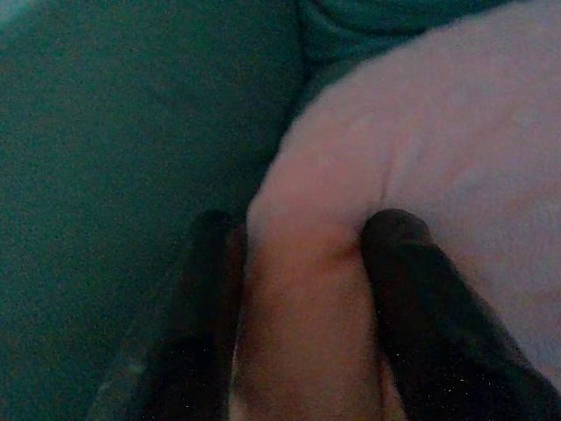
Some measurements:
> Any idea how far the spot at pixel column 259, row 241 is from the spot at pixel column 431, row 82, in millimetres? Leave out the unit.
82
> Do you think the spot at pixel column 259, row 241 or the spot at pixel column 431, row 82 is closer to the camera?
spot at pixel column 259, row 241
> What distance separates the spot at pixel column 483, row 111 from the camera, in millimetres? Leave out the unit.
107
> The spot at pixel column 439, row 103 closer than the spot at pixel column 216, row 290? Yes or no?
no
